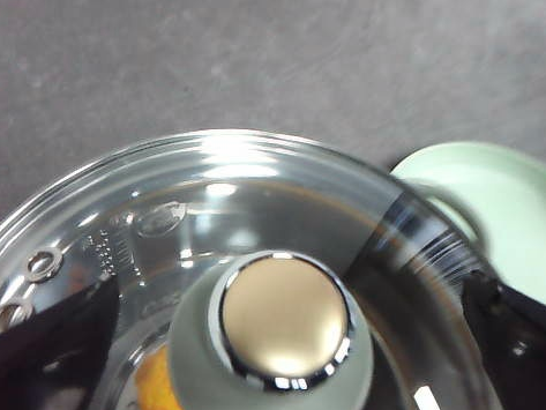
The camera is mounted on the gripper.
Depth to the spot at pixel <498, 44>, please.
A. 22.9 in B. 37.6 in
A
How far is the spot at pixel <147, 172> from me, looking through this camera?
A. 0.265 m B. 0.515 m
A
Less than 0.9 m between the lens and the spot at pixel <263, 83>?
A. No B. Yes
B
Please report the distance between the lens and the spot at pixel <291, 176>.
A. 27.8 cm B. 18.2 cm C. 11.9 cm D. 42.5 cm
A
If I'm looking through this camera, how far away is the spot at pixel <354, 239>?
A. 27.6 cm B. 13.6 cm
A
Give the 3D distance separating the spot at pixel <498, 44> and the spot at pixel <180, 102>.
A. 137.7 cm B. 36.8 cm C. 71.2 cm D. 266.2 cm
B
